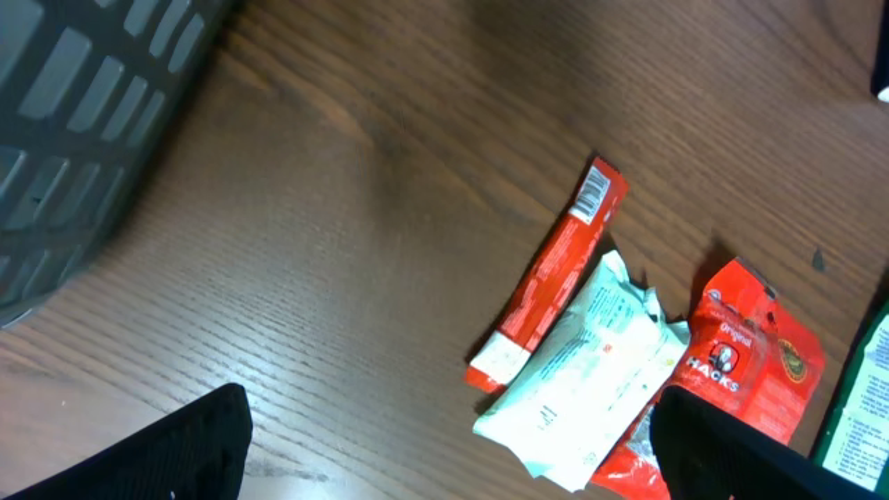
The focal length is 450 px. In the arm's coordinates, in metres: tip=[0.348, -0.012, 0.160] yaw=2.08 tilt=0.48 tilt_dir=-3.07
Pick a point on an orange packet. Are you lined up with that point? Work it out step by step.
Orange packet: at (752, 365)
Going straight down, the gripper lands at: (382, 303)
Offset right in the picture: about 0.219 m
Offset up in the picture: about -0.037 m
Picture right, in the arm's axes = (cos(yaw), sin(yaw)) = (cos(2.08), sin(2.08)) = (-0.487, 0.873)
Picture up, in the arm's axes = (-sin(yaw), cos(yaw)) = (-0.873, -0.487)
Move = offset right * picture right + offset up * picture up = 0.219 * (-0.487, 0.873) + (-0.037) * (-0.873, -0.487) = (-0.074, 0.209) m
Goal = tip + move = (0.348, -0.012) + (-0.074, 0.209) = (0.274, 0.197) m
Length of the move = sqrt((-0.074)^2 + 0.209^2) = 0.222 m
Lined up (within 0.02 m)? 0.222 >= 0.02, so no
